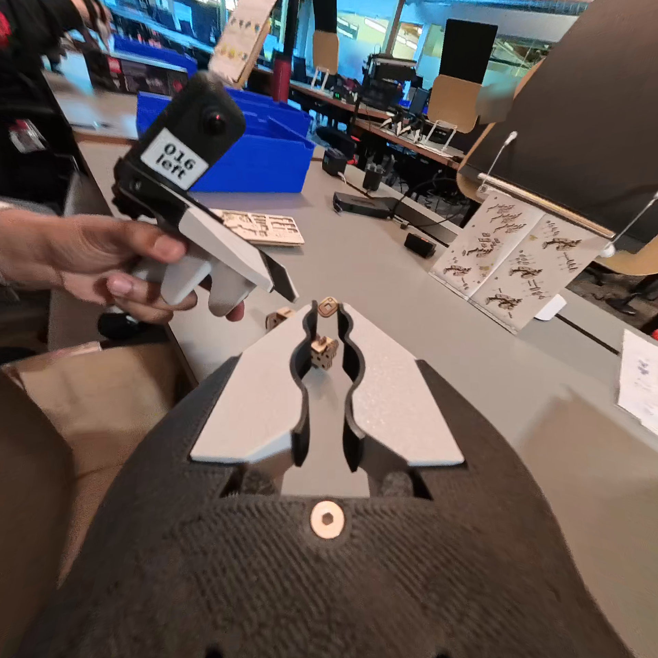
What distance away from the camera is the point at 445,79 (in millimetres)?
1627

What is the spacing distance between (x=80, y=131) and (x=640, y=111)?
0.946 m

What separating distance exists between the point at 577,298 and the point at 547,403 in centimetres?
41.2

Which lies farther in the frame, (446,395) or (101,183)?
(101,183)

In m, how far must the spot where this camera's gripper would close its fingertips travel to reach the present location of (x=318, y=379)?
0.138

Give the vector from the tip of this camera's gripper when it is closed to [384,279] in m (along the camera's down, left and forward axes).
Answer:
(-0.065, -0.089, 0.296)

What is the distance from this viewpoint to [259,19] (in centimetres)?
96.9

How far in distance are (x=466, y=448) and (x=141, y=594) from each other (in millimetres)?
67

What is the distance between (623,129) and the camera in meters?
0.377

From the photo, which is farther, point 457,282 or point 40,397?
point 457,282

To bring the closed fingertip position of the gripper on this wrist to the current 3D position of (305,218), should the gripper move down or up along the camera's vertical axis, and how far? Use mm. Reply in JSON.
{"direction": "up", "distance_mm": 207}

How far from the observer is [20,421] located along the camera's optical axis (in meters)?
0.184

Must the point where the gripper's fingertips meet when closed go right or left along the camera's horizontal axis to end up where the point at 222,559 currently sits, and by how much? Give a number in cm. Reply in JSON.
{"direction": "left", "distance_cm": 1.7}

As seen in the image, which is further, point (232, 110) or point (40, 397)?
point (40, 397)

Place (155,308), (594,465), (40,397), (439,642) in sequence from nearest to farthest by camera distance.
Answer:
(439,642) → (155,308) → (40,397) → (594,465)

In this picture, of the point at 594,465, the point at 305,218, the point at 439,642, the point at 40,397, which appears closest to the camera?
the point at 439,642

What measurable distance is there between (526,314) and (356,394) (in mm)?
444

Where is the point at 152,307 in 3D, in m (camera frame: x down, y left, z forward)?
(-0.016, 0.129, 0.203)

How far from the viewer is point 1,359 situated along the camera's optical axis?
2.855 ft

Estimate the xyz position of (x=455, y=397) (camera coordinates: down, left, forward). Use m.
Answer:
(0.020, -0.037, 0.080)

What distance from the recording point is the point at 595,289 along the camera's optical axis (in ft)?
9.142

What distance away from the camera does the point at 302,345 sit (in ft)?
0.331

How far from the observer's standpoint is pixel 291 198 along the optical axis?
1.985 feet

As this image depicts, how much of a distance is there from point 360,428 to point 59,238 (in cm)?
23.0

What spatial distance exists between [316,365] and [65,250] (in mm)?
207

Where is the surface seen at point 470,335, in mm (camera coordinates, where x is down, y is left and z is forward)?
(9, -202, 395)

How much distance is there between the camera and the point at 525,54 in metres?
4.932
